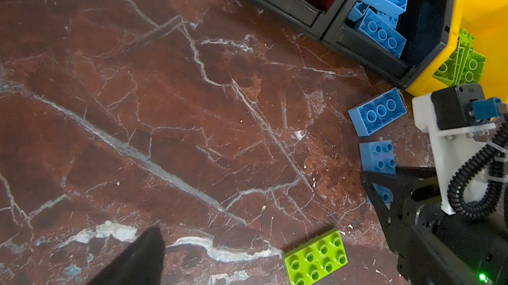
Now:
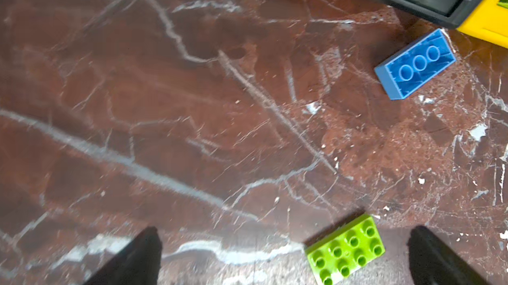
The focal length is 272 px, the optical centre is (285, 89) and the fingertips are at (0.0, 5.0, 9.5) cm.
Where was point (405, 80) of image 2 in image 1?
[370, 122]
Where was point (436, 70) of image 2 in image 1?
[392, 117]
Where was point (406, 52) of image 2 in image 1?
[372, 101]
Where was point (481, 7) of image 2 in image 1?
[421, 76]
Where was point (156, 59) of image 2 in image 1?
[182, 77]
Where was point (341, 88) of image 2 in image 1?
[322, 122]
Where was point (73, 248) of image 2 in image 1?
[82, 230]
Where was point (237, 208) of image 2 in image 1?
[230, 210]
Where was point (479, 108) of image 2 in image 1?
[423, 153]
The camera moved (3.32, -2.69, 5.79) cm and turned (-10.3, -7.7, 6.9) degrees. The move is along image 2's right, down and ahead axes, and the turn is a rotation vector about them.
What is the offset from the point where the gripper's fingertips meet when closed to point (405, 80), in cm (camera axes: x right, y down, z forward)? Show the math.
In image 1: (370, 122)
Lens distortion: small, but non-square pixels can throw off triangulation
Depth by eye ≈ 23.3 cm
Right of the camera = (x - centre x) * depth / focal length = (405 - 285) * 23.3 / 272 = 10.3 cm
Down from the camera = (y - centre y) * depth / focal length = (80 - 89) * 23.3 / 272 = -0.8 cm
From the fingertips = (right, down, depth) - fingertips = (10.3, -0.8, 23.3) - (0.0, 5.0, 9.5) = (10.3, -5.8, 13.8) cm
Between the fingers? no
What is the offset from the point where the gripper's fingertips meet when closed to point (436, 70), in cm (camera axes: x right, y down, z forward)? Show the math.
In image 1: (392, 117)
Lens distortion: small, but non-square pixels can throw off triangulation
Depth by eye ≈ 24.5 cm
Right of the camera = (x - centre x) * depth / focal length = (436 - 285) * 24.5 / 272 = 13.6 cm
Down from the camera = (y - centre y) * depth / focal length = (70 - 89) * 24.5 / 272 = -1.7 cm
From the fingertips = (right, down, depth) - fingertips = (13.6, -1.7, 24.5) - (0.0, 5.0, 9.5) = (13.6, -6.7, 15.0) cm
Between the fingers? no
